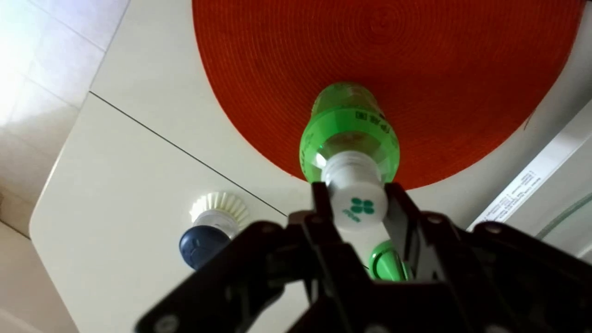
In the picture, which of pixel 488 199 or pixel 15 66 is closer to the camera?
pixel 488 199

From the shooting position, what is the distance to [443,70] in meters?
0.343

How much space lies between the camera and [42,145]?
122.9 cm

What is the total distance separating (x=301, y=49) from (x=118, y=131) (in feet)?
0.746

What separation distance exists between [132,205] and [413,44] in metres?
0.373

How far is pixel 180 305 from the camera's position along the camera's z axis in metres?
0.086

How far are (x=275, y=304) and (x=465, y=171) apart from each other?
30.6 cm

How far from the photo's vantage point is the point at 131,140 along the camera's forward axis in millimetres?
391

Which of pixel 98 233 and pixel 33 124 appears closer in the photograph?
pixel 98 233

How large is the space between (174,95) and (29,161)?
1234 millimetres

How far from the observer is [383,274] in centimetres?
41.8

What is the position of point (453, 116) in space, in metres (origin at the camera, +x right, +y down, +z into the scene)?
(0.166, -0.054, 0.361)

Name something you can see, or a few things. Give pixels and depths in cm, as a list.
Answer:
- white cap (360,210): 16.6 cm
- green bottle (349,132): 20.6 cm
- white table (125,208): 42.7 cm
- dark blue brush (201,247): 34.9 cm
- red mat (259,69): 35.2 cm

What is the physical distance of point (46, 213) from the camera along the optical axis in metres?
0.435

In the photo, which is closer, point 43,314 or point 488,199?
point 488,199

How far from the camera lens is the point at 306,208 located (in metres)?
0.415

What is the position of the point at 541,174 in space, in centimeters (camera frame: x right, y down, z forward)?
(23.8, 0.6, 33.0)

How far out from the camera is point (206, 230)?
0.349 m
